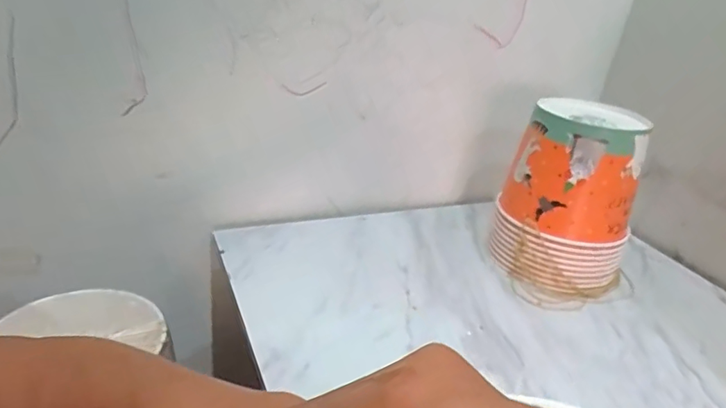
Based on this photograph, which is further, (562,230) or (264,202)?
(264,202)

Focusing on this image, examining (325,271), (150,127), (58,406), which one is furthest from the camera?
(325,271)

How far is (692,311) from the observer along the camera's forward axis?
60.3 cm

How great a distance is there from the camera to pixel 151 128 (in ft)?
1.77

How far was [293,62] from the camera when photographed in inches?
23.73

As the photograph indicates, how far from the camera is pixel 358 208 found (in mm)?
745

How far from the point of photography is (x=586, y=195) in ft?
1.86

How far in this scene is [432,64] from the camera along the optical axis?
67.4 centimetres

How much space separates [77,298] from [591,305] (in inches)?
22.39

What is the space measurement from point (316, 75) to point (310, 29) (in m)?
0.06

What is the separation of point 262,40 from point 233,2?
52 mm

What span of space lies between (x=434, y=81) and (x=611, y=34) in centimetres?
30.2

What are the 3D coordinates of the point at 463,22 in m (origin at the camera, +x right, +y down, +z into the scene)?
(0.130, -0.233, 0.657)

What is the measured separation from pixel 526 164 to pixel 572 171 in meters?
0.06

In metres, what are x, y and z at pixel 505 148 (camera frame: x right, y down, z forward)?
(0.219, -0.086, 0.785)

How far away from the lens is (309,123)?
65.8 centimetres

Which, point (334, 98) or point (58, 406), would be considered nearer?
point (58, 406)

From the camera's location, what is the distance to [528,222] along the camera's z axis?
1.992 ft

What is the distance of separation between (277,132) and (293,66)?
0.09 meters

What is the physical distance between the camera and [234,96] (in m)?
0.59

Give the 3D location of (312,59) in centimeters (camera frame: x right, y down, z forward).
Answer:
(-6.0, -17.3, 61.0)

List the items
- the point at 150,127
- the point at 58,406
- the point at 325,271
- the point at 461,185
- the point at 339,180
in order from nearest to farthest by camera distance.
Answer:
the point at 58,406 < the point at 150,127 < the point at 325,271 < the point at 339,180 < the point at 461,185
